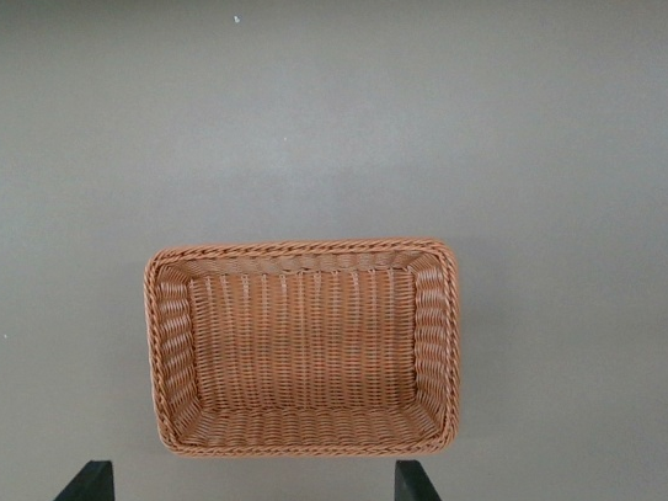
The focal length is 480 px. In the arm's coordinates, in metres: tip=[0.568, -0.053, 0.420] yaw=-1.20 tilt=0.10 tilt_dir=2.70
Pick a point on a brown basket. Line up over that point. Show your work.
Brown basket: pixel (294, 347)
Spot straight below the gripper: (301, 289)
Offset right in the picture ≈ -0.009 m
Offset up in the picture ≈ -0.072 m
Picture right, in the arm's axes = (cos(yaw), sin(yaw)) = (cos(-1.20), sin(-1.20)) = (0.362, -0.932)
Picture up, in the arm's axes = (-sin(yaw), cos(yaw)) = (0.932, 0.362)
Move = offset right × picture right + offset up × picture up = -0.009 × (0.362, -0.932) + (-0.072) × (0.932, 0.362) = (-0.070, -0.018) m
Target = tip + move = (0.568, -0.053) + (-0.070, -0.018) = (0.498, -0.071) m
Distance to move = √((-0.070)² + (-0.018)²) = 0.072 m
Lined up already (within 0.02 m)? 0.072 ≥ 0.02, so no
